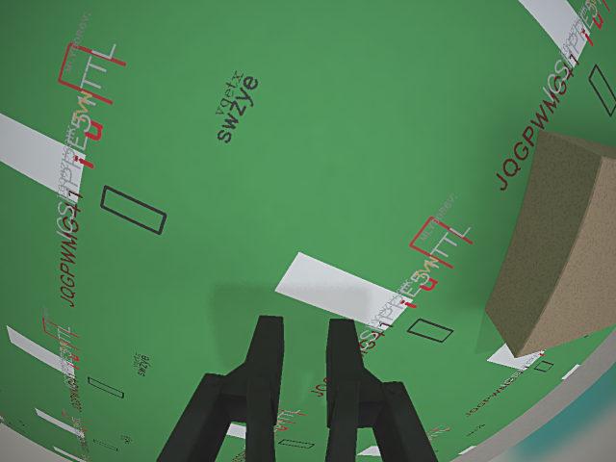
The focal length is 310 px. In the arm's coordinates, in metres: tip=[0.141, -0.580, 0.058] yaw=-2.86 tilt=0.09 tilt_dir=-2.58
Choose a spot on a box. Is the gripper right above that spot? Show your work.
Box: pixel (560, 249)
Spot straight below the gripper: (301, 281)
Error right in the image ≈ 0.118 m
Error up in the image ≈ 0.040 m
Image right, in the arm's axes = (cos(yaw), sin(yaw)) = (cos(-2.86), sin(-2.86)) = (-0.961, -0.278)
Image up, in the arm's axes = (-sin(yaw), cos(yaw)) = (0.278, -0.961)
Move = error right × image right + error up × image up = 0.118 × (-0.961, -0.278) + 0.040 × (0.278, -0.961) = (-0.102, -0.071) m
Goal = tip + move = (0.141, -0.580) + (-0.102, -0.071) = (0.039, -0.651) m
Length of the move = √((-0.102)² + (-0.071)²) = 0.124 m
Lined up (within 0.02 m)? 0.124 ≥ 0.02, so no
